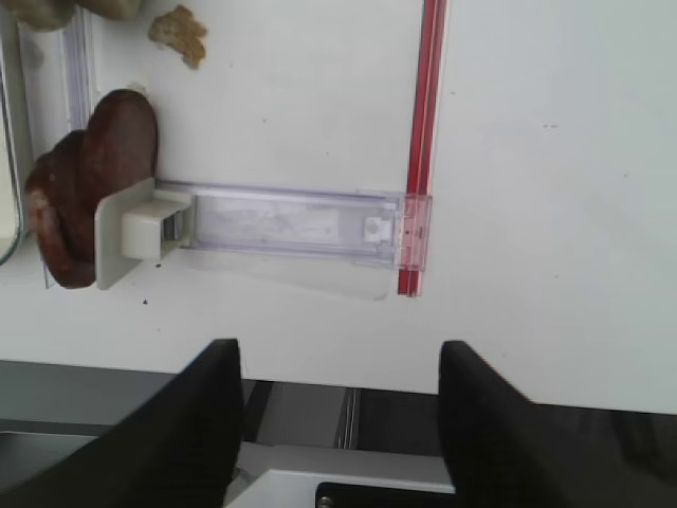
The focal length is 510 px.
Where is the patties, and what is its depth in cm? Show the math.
Location: (90, 189)
Edge pixels: (42, 259), (138, 92)
Apparent size = √((138 - 42)² + (259 - 92)²) = 193 px
True size ≈ 7.9 cm
Depth = focal length · true size / apparent size = 510 · 7.9 / 193 = 20.9 cm
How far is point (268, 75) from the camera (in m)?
0.240
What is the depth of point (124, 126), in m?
0.211
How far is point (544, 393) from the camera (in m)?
0.278
